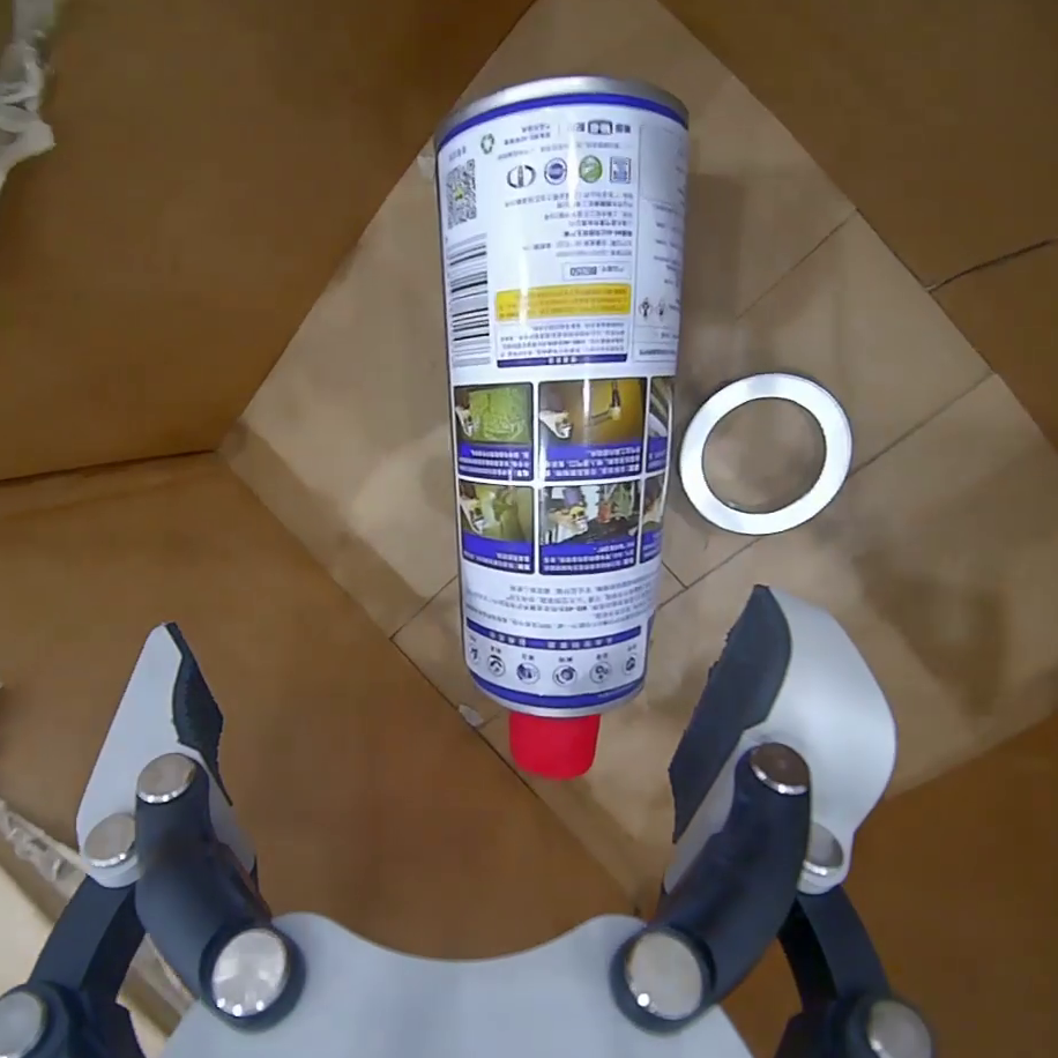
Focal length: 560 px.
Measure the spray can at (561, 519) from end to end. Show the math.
Actual size ≈ 20.3 cm
Edge pixels: (561, 77), (561, 776)
Apparent size = 776 - 77 = 699 px
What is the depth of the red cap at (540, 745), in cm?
20.2
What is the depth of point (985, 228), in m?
0.105
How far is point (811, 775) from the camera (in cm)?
7.4
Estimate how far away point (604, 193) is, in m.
0.124
